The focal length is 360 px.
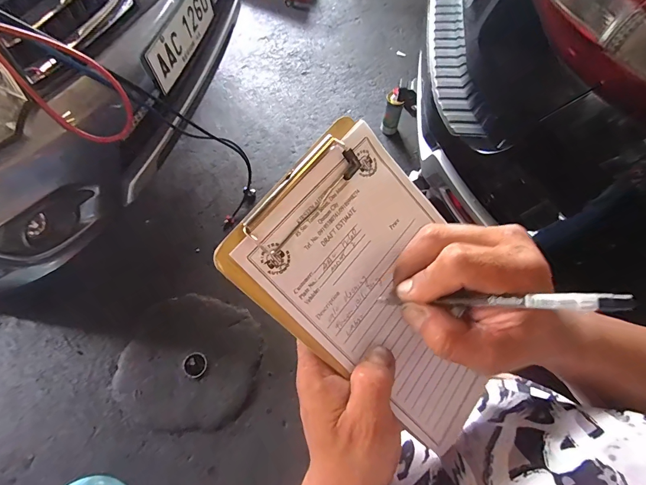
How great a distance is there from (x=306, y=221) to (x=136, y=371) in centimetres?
146.5

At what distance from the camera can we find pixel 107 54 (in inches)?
35.35

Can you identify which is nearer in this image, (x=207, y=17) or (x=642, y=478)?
(x=642, y=478)

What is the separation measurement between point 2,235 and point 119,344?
72.3 centimetres

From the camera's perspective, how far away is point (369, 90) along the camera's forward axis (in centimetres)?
205.2

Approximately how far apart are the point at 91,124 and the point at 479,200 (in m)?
0.988

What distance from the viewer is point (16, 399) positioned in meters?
1.345

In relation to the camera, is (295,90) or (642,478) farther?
(295,90)

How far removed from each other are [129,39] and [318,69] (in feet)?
4.591

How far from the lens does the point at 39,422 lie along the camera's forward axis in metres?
1.319

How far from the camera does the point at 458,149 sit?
894mm

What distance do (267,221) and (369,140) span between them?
0.100 meters

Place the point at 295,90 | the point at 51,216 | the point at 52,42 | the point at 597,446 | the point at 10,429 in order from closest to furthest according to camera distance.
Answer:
1. the point at 597,446
2. the point at 52,42
3. the point at 51,216
4. the point at 10,429
5. the point at 295,90

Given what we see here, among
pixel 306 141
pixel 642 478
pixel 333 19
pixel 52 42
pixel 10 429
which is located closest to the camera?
pixel 642 478

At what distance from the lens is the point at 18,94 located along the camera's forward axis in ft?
2.626

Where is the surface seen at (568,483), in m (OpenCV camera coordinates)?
(0.138, 0.135, 0.201)

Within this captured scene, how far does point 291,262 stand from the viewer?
22.7 centimetres

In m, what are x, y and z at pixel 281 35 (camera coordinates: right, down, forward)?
(-0.267, -1.317, 2.271)

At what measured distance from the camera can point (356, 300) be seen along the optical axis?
244mm

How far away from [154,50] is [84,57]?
0.254 m

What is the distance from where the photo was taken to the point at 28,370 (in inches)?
54.39

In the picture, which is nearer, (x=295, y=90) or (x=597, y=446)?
(x=597, y=446)

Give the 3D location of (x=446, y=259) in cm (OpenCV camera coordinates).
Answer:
(6.8, 1.0, 19.7)
